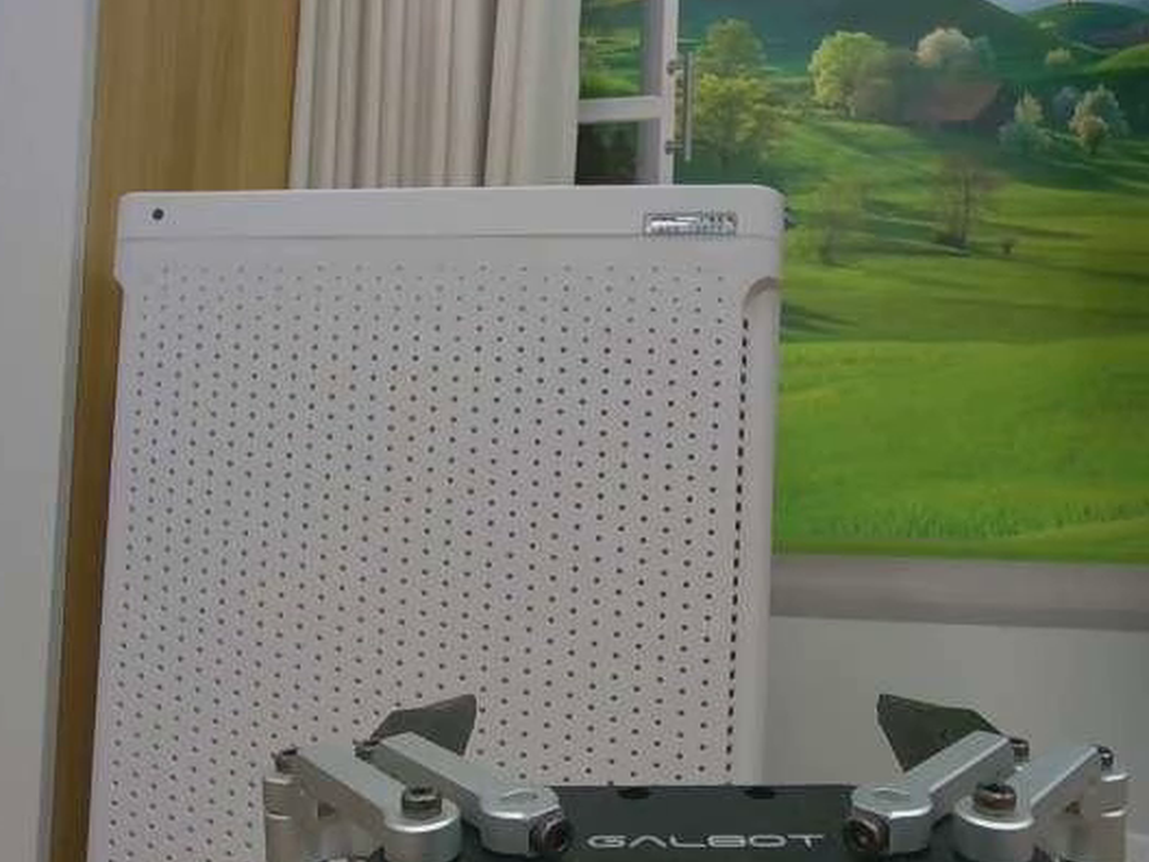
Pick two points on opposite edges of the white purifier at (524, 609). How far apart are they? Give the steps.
Actual size ≈ 54.3 cm
Edge pixels: (105, 593), (764, 619)
Size in the image = √((764 − 105)² + (619 − 593)²) = 660 px
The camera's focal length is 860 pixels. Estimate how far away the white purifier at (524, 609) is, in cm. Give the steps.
Depth = focal length × actual size ÷ size in the image = 860 × 54.3 ÷ 660 = 70.8 cm
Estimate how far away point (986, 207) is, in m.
1.133
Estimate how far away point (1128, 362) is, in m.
1.104
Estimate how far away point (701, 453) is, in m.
0.651
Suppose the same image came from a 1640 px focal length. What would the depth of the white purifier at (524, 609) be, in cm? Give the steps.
Depth = focal length × actual size ÷ size in the image = 1640 × 54.3 ÷ 660 = 134.9 cm
